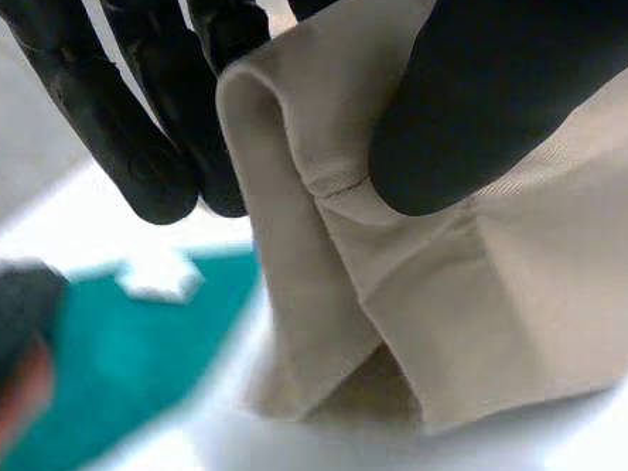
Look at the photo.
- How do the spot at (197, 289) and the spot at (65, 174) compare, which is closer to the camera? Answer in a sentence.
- Measured from the camera, the closer of the spot at (197, 289) and the spot at (65, 174) is the spot at (197, 289).
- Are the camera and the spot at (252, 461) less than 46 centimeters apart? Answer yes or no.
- Yes.
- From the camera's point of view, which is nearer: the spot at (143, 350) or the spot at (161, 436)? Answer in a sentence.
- Of the two, the spot at (143, 350) and the spot at (161, 436), the one nearest the camera is the spot at (161, 436).
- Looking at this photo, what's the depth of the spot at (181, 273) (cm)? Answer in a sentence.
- The camera depth at the spot at (181, 273) is 31.3 centimeters.
